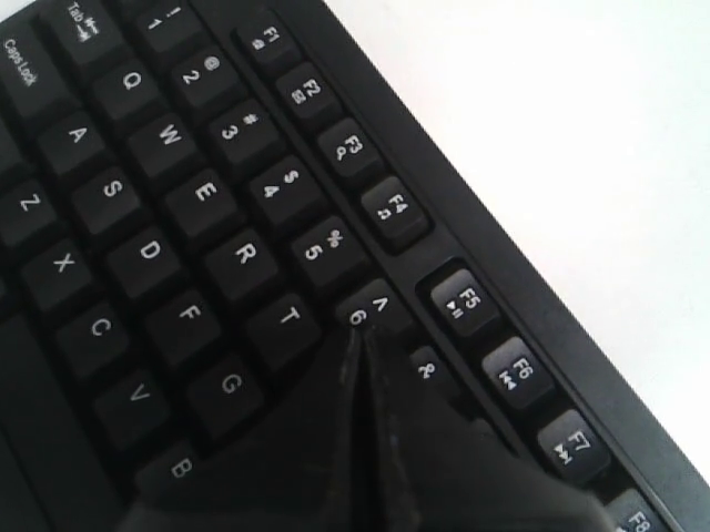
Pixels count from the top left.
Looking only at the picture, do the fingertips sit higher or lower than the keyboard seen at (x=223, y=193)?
Lower
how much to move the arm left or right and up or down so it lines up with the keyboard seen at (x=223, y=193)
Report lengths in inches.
Left: 1.3 inches and up: 1.5 inches
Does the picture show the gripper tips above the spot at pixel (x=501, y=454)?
Yes
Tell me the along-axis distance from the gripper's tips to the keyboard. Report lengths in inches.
~1.3 inches
